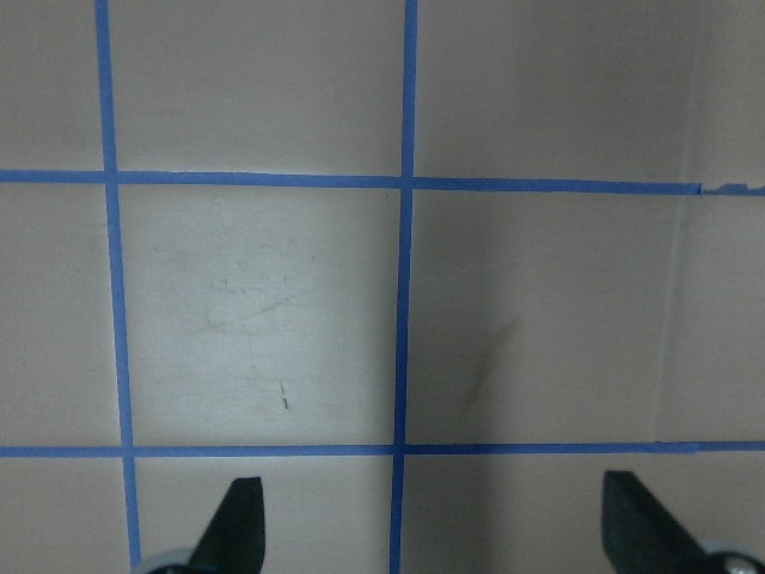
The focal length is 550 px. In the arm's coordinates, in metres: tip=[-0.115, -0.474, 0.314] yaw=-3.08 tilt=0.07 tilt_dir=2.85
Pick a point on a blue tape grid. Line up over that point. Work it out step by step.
Blue tape grid: at (110, 178)
Going straight down, the gripper lands at: (378, 304)
Gap right in the picture ≈ -0.215 m
Gap up in the picture ≈ 0.112 m
Picture right, in the arm's axes = (cos(yaw), sin(yaw)) = (cos(-3.08), sin(-3.08)) = (-0.998, -0.062)
Picture up, in the arm's axes = (-sin(yaw), cos(yaw)) = (0.062, -0.998)
Move = gap right * picture right + gap up * picture up = -0.215 * (-0.998, -0.062) + 0.112 * (0.062, -0.998) = (0.222, -0.098) m
Target = tip + move = (-0.115, -0.474) + (0.222, -0.098) = (0.107, -0.572) m
Length of the move = sqrt(0.222^2 + (-0.098)^2) = 0.243 m
Lined up before the move (within 0.02 m)? 0.243 >= 0.02, so no
